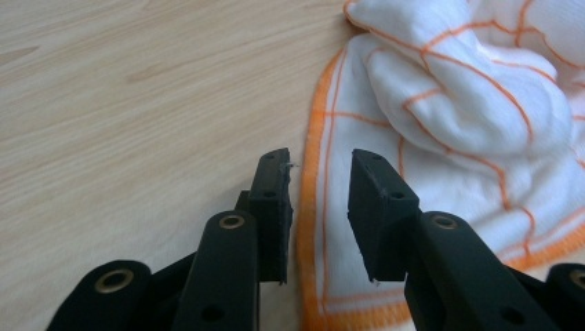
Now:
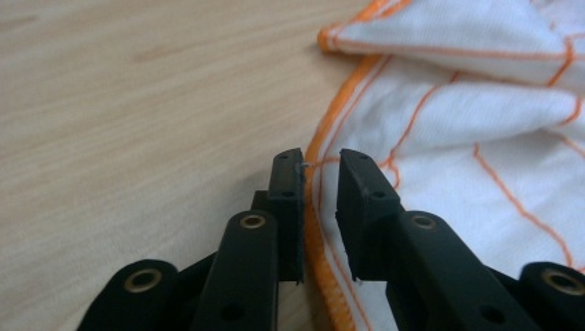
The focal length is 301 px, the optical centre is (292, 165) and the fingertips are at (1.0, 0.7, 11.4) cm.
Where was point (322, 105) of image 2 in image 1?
[304, 112]
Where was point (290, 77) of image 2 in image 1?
[274, 88]
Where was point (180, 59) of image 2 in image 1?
[170, 78]
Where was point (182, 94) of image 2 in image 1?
[173, 110]
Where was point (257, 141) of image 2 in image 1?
[244, 149]
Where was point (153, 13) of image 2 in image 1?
[144, 36]
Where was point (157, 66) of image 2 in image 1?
[149, 86]
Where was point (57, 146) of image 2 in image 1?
[60, 165]
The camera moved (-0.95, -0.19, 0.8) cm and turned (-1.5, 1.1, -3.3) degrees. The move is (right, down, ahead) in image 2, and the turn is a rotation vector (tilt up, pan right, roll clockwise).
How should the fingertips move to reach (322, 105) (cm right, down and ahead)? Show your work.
In image 1: (304, 112)
Lens distortion: small
Without the rotation = (304, 112) rotated by (1.5, -1.1, 3.3) degrees = (302, 104)
Parallax in x = 302 - 322 = -20 px
Pixels from centre = 302 - 292 = 10 px
Depth = (focal length * move right - pixels from centre * move ahead) / parallax = (301 * (-0.95) - 10 * 0.8) / (-20) = (-285.95 - 8) / (-20) = -293.95 / (-20) = 14.7 cm
Right of the camera = (x - centre x) * depth / focal length = (322 - 292) * 14.7 / 301 = 1.5 cm
Down from the camera = (y - centre y) * depth / focal length = (105 - 165) * 14.7 / 301 = -2.9 cm
From the fingertips = (right, down, depth) - fingertips = (1.5, -2.9, 14.7) - (1.0, 0.7, 11.4) = (0.5, -3.6, 3.3) cm
Would the fingertips close on that exact spot? no
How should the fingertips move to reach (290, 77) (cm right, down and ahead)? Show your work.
In image 1: (274, 88)
Lens distortion: small
Without the rotation = (274, 88) rotated by (1.5, -1.1, 3.3) degrees = (273, 78)
Parallax in x = 273 - 290 = -17 px
Pixels from centre = 273 - 292 = -19 px
Depth = (focal length * move right - pixels from centre * move ahead) / parallax = (301 * (-0.95) - (-19) * 0.8) / (-17) = (-285.95 - (-15.2)) / (-17) = -270.75 / (-17) = 15.9 cm
Right of the camera = (x - centre x) * depth / focal length = (290 - 292) * 15.9 / 301 = -0.1 cm
Down from the camera = (y - centre y) * depth / focal length = (77 - 165) * 15.9 / 301 = -4.6 cm
From the fingertips = (right, down, depth) - fingertips = (-0.1, -4.6, 15.9) - (1.0, 0.7, 11.4) = (-1.1, -5.3, 4.5) cm
Would the fingertips close on that exact spot? no
